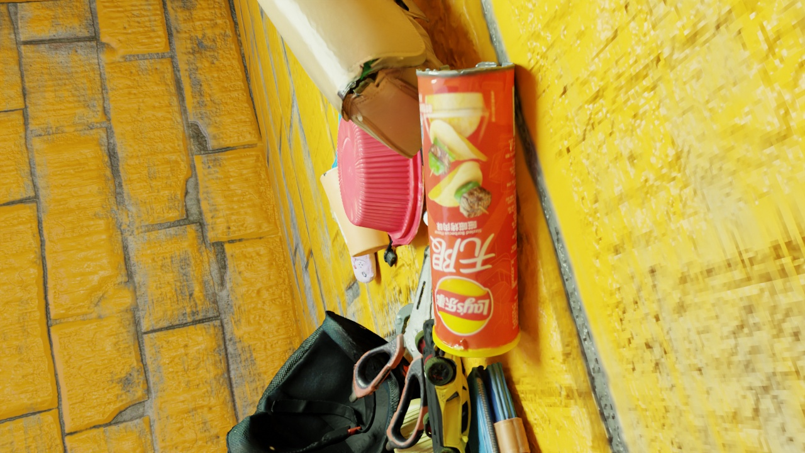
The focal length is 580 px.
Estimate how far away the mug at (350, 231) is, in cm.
82.2
